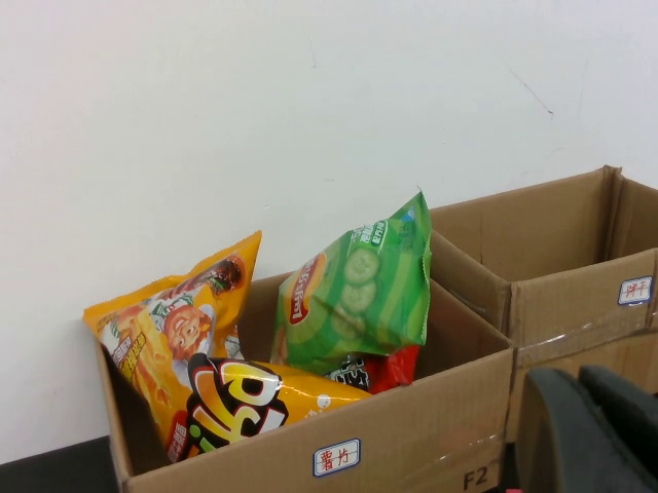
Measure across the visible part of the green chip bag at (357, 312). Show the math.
Physical size ≈ 9.3 cm
Endpoints: (336, 240), (369, 352)
Apparent size = √((369 − 336)² + (352 − 240)²) = 117 px
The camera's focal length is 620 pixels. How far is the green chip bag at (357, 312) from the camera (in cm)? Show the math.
Depth = focal length × physical size / apparent size = 620 × 9.3 / 117 = 49.3 cm
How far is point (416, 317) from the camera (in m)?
0.42
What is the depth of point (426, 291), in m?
0.43
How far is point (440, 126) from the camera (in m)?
0.66
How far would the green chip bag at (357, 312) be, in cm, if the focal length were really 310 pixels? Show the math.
Depth = focal length × physical size / apparent size = 310 × 9.3 / 117 = 24.6 cm
